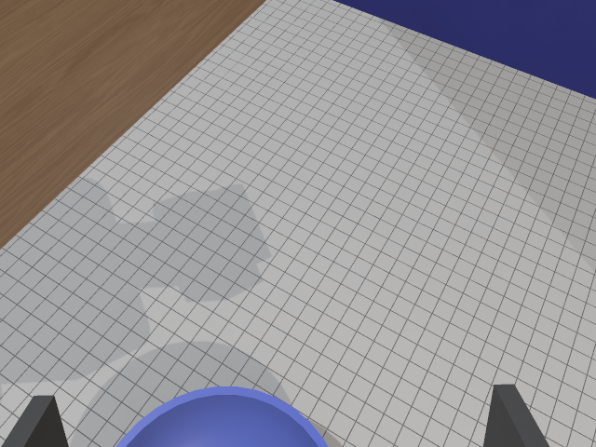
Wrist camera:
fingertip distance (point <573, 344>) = 169 mm
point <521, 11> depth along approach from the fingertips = 297 mm
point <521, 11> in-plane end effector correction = right by 163 mm, up by 77 mm
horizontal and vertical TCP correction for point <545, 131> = right by 150 mm, up by 16 mm
